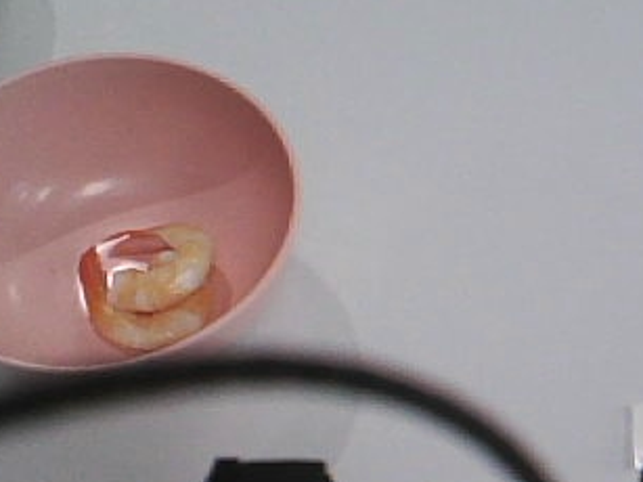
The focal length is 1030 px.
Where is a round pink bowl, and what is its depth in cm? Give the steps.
Location: (86, 147)
Edges: (63, 61), (123, 361)
Size in the image = sqrt((123 - 63)^2 + (361 - 61)^2) = 306 px
Physical size: about 11.4 cm
Depth = focal length * physical size / size in the image = 1030 * 11.4 / 306 = 38.4 cm
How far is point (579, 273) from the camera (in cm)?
42.9
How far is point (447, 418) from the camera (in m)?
0.388
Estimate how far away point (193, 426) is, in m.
0.379
